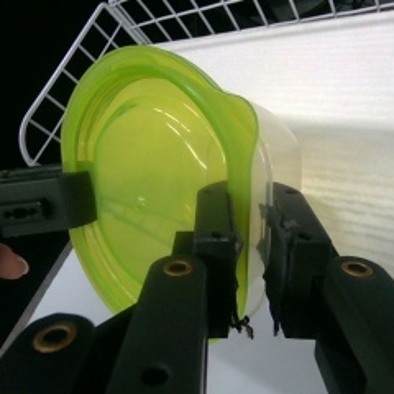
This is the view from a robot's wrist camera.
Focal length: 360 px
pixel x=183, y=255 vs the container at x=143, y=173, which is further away the container at x=143, y=173
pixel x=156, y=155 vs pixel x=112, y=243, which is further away pixel x=112, y=243
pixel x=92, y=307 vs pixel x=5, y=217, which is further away pixel x=92, y=307
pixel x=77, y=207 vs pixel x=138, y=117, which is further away pixel x=77, y=207
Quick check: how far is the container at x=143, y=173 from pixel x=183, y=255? 8.7 cm
